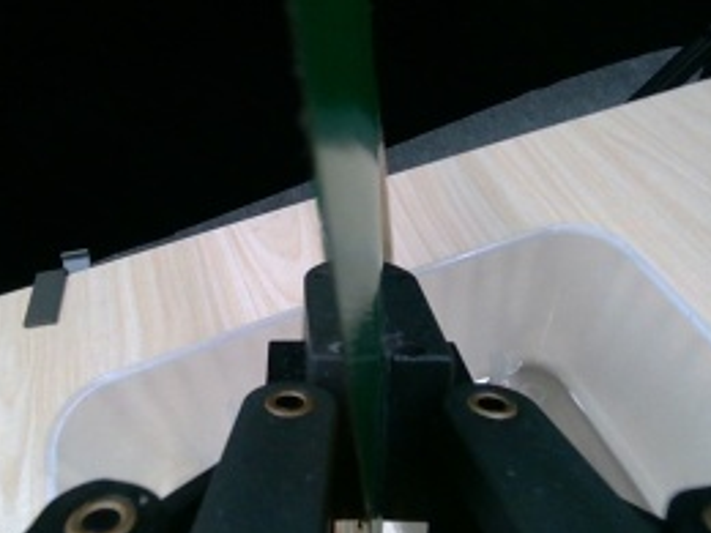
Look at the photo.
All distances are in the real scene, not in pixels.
Could you work out the distance between the point at column 436, row 353 and the point at column 427, row 293? A rough figure will do. Reply in plain English. Answer: Around 183 mm.
Estimate depth: the point at column 496, row 359. A rough figure will do. Reply in plain English. Answer: The point at column 496, row 359 sits about 312 mm away.
How far does the camera sit from the point at column 417, row 345? A rough figure will do. Reply in plain English. Answer: 78 mm or so.
Check which of the point at column 154, row 195 and the point at column 427, row 293 is farther from the camera. Reply in plain English. Answer: the point at column 154, row 195
depth check: the point at column 384, row 375 vs the point at column 589, row 53, which is farther
Reply in plain English. Answer: The point at column 589, row 53 is further away.
How far is the point at column 496, row 359 away from the point at column 154, row 195? A rough figure will do. Reply in plain English. Answer: Looks like 738 mm.
How far are the point at column 384, row 375 and the point at column 589, row 53 from each other? A rough figure will do. Reply in plain English. Answer: Estimated: 1236 mm.
